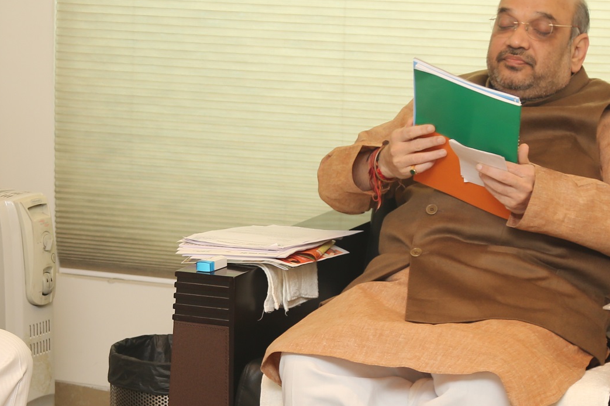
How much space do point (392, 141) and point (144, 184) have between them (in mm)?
1364

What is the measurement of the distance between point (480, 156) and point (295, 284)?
502mm

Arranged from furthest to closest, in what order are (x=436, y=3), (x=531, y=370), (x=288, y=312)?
(x=436, y=3)
(x=288, y=312)
(x=531, y=370)

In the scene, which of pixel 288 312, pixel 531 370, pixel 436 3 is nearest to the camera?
pixel 531 370

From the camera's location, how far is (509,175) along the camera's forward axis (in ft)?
8.01

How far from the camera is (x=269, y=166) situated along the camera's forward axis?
3.60 metres

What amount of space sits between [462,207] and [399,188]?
0.85ft

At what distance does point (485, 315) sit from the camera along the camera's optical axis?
2484mm

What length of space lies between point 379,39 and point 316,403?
130cm

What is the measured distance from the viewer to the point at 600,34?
3.22 metres

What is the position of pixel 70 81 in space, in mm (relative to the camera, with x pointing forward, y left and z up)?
(3788, 690, 358)

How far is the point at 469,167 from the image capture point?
2507mm

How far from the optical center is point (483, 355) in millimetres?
2312

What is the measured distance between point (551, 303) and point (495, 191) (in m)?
0.24

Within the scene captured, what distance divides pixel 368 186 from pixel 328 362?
50 cm

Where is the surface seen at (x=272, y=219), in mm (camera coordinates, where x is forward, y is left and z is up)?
(3609, 90, -45)

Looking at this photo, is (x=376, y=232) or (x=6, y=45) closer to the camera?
(x=376, y=232)

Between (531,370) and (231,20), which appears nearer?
(531,370)

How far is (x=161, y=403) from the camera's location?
2.94 meters

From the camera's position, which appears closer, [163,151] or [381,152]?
[381,152]

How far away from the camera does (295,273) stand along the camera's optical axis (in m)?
2.69

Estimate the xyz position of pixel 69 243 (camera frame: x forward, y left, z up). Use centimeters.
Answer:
(386, 71, -12)

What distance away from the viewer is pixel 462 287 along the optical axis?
2516 millimetres
